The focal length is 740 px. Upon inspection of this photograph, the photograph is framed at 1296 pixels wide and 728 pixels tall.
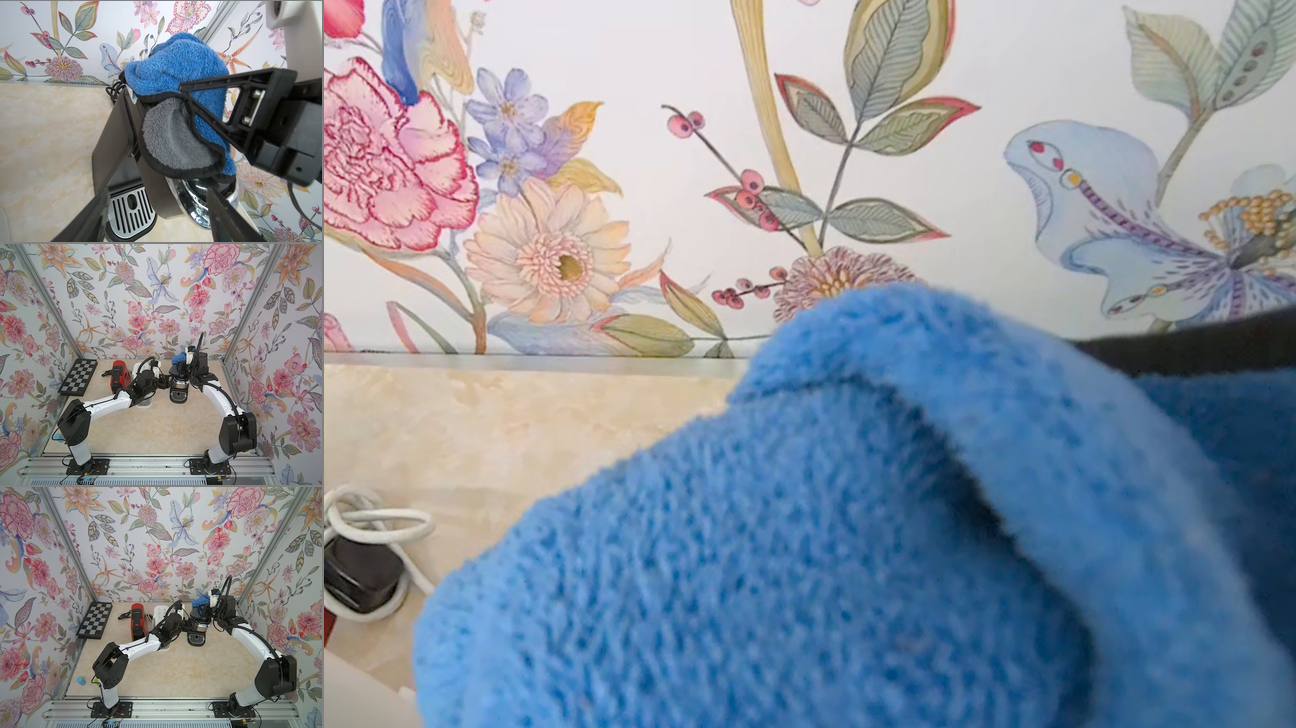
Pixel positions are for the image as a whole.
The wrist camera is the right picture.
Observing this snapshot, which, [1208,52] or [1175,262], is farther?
[1175,262]

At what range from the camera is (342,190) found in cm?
44.8

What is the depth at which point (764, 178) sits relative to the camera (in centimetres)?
40.9

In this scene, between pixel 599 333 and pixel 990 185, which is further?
pixel 599 333

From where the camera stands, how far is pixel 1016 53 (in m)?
0.354

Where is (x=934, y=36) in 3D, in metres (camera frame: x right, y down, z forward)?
(0.045, -0.126, 0.351)

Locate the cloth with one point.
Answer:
(841, 675)

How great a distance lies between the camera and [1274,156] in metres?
0.377

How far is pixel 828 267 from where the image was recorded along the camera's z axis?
44.6cm

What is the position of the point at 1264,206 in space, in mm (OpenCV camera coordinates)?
(186, -59, 393)

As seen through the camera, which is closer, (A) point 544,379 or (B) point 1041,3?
(B) point 1041,3

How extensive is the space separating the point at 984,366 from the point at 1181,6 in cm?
31.0

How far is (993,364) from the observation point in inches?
3.04

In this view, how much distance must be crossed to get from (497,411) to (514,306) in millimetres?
73

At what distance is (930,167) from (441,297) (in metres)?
0.348

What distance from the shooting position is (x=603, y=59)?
0.370 metres

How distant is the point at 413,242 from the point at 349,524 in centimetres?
18.7

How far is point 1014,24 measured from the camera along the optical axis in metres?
0.346
